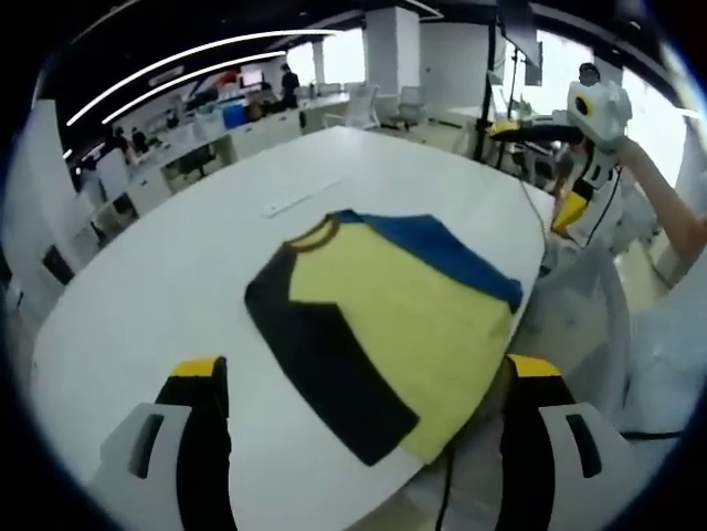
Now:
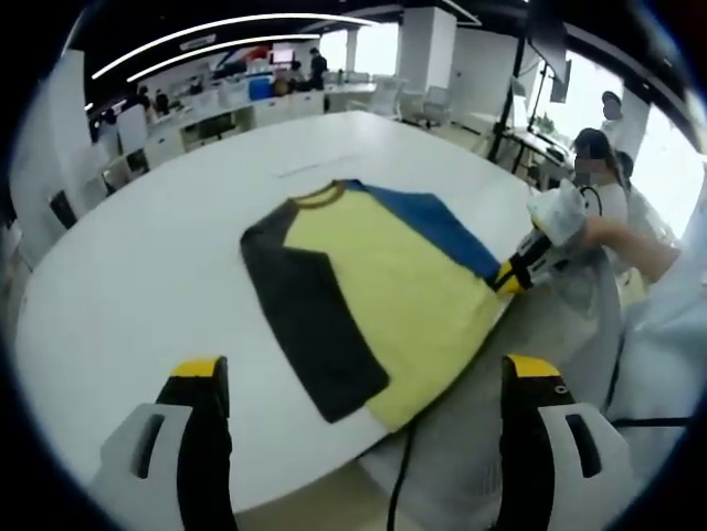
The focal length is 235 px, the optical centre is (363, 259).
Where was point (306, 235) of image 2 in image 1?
[310, 283]
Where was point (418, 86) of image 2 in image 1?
[390, 89]
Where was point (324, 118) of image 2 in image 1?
[304, 141]
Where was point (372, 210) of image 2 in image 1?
[371, 243]
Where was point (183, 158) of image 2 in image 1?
[169, 203]
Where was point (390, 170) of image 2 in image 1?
[381, 193]
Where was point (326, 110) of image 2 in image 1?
[303, 127]
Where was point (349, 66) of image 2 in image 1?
[319, 79]
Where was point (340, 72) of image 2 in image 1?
[311, 86]
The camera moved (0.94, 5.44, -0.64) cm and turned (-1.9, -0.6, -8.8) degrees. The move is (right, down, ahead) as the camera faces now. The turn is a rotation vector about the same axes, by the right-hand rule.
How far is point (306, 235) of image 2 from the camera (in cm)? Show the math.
Match in image 1: (310, 283)
Lens distortion: small
Corrected for the turn = (310, 283) rotated by (1.9, 0.6, 8.8) degrees = (310, 267)
Disparity in y = 267 - 235 = 32 px
Pixels from centre = 267 - 259 = 8 px
Depth = (focal length * move down - pixels from centre * move ahead) / disparity = (235 * 5.44 - 8 * (-0.64)) / 32 = (1278.4 - (-5.12)) / 32 = 1283.52 / 32 = 40.1 cm
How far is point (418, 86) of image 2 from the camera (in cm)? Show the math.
Match in image 1: (390, 89)
Lens distortion: too large to triangulate
Depth by eye ≈ 342.9 cm
